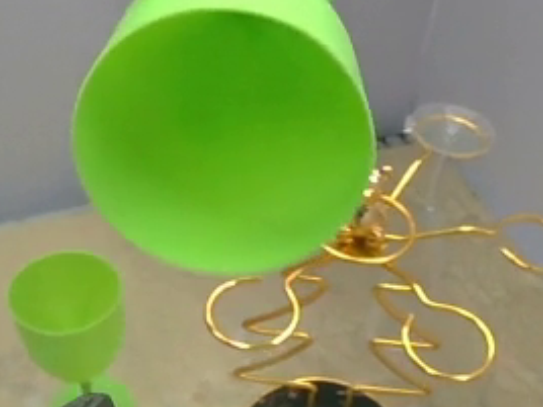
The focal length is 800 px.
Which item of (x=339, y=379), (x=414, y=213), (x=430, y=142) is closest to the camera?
(x=430, y=142)

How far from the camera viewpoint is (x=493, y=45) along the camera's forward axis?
91.6 cm

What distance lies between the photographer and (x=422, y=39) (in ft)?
3.363

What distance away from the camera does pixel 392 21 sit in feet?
3.238

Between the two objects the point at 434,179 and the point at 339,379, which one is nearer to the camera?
the point at 339,379

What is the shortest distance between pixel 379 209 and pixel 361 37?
0.531 meters

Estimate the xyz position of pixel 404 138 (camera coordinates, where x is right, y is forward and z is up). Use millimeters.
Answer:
(180, 1084, 86)

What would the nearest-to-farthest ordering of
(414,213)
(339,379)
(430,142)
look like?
1. (430,142)
2. (339,379)
3. (414,213)

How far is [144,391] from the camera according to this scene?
736mm

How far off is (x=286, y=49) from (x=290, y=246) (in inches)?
2.25

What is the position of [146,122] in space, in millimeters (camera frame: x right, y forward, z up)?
(-35, 238, 23)

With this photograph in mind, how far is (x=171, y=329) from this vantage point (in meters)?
0.794

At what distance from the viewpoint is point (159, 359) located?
76.6 centimetres

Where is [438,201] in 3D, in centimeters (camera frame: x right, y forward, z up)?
(20.4, 96.8, 0.2)

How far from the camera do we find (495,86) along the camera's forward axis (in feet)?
3.034

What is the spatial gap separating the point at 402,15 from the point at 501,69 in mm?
148

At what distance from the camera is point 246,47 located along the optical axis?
0.233m

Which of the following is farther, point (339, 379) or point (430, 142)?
point (339, 379)

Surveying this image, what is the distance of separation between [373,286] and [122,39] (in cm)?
67.1

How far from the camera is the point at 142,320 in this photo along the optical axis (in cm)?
80.1

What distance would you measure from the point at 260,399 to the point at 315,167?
0.510 metres

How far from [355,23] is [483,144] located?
0.457 metres

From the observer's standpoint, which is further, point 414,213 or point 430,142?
point 414,213
